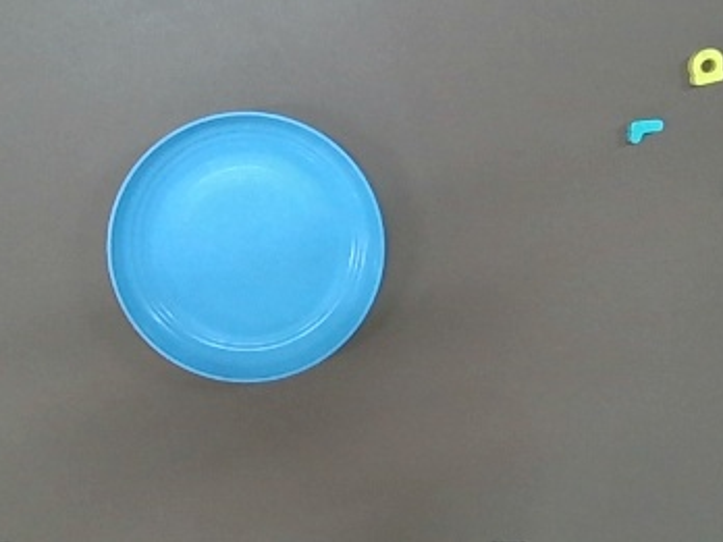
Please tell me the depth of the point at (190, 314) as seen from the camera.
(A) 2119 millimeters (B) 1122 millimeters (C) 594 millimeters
C
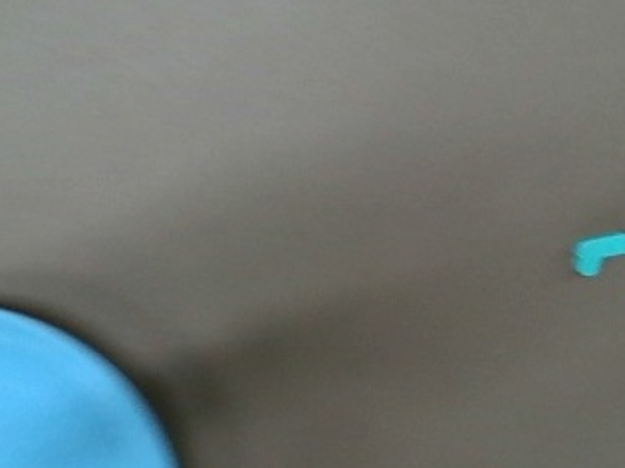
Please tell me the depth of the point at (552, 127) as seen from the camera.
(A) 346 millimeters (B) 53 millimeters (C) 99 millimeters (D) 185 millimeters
A
